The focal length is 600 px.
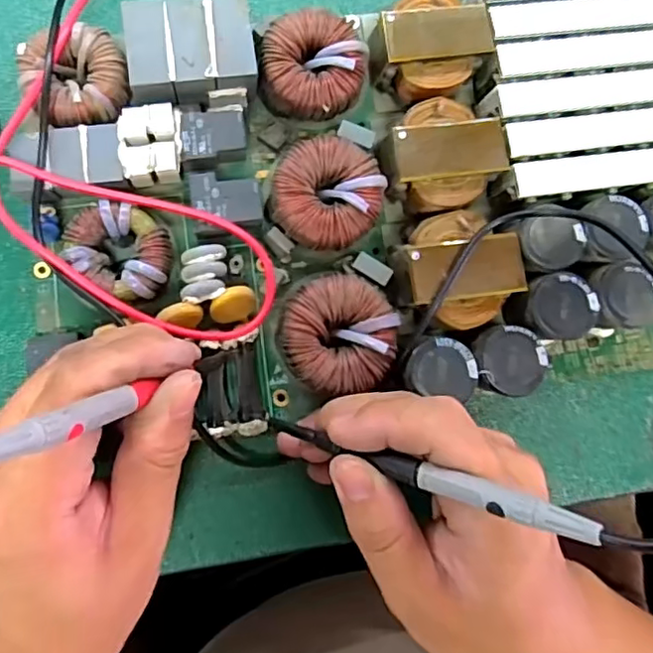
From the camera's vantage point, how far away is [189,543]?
28.5 cm

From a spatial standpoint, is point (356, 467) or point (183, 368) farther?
point (356, 467)

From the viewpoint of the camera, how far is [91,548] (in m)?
0.20

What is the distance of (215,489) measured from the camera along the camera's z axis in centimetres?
28.8

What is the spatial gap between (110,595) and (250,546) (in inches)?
3.73

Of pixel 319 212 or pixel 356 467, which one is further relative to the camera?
pixel 319 212

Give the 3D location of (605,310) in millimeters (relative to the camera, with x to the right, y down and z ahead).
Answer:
(122, -10, 277)

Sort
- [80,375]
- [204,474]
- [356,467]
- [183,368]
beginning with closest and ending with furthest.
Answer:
[80,375] → [183,368] → [356,467] → [204,474]

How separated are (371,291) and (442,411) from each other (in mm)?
70

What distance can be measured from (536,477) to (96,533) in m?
0.15

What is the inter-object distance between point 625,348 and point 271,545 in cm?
19.4

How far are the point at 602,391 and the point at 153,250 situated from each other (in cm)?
22.5

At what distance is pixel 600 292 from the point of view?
0.28m

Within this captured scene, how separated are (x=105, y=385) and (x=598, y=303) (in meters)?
0.21

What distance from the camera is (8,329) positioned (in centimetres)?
27.1

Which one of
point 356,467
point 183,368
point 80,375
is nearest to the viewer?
point 80,375

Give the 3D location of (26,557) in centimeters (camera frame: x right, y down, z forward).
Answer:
(-8.5, 6.3, 17.7)

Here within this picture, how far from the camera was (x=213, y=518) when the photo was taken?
0.947ft

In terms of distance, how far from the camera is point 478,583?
0.23 meters

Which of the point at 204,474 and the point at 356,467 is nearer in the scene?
the point at 356,467

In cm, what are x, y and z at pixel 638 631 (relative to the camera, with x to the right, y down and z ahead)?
(12.7, 12.1, 28.3)

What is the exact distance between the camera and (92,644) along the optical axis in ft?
0.69

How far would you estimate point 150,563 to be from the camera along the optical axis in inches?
8.44
